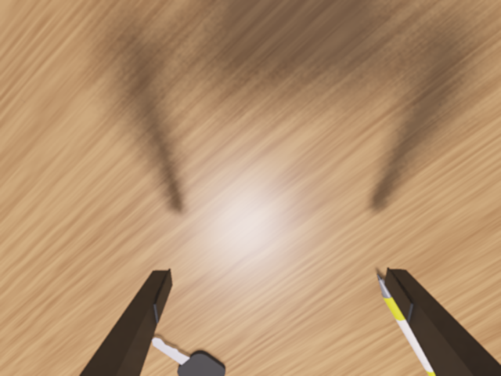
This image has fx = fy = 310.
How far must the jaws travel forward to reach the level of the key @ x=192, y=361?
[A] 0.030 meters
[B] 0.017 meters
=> [A] 0.030 meters
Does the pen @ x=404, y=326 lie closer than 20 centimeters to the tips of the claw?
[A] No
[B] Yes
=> [B] Yes
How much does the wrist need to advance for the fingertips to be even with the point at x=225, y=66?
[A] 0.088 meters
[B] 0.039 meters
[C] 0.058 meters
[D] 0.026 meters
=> [B] 0.039 meters
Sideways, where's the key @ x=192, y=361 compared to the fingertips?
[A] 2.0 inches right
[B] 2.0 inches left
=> [B] 2.0 inches left
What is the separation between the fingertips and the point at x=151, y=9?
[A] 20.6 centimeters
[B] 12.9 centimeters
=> [B] 12.9 centimeters
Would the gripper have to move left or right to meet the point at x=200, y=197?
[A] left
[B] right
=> [A] left
